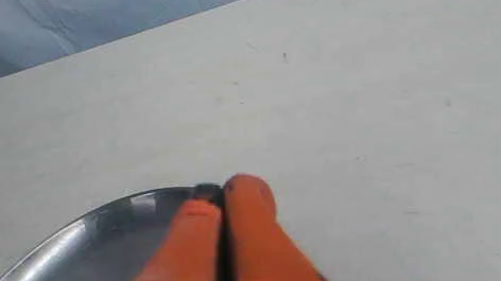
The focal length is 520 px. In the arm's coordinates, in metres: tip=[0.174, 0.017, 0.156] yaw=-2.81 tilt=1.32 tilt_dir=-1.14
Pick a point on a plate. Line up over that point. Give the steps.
Plate: at (40, 273)
Going straight down, the gripper lands: below the image
Gap right in the image ≈ -0.217 m
Gap up in the image ≈ 0.165 m
Image right, in the arm's axes = (cos(yaw), sin(yaw)) = (cos(-2.81), sin(-2.81)) = (-0.946, -0.326)
Image up, in the arm's axes = (-sin(yaw), cos(yaw)) = (0.326, -0.946)
Move = gap right * image right + gap up * image up = -0.217 * (-0.946, -0.326) + 0.165 * (0.326, -0.946) = (0.259, -0.085) m
New position = tip + move = (0.174, 0.017) + (0.259, -0.085) = (0.433, -0.068) m
Distance to move = sqrt(0.259^2 + (-0.085)^2) = 0.273 m
Lined up already (within 0.02 m)? 0.273 >= 0.02, so no
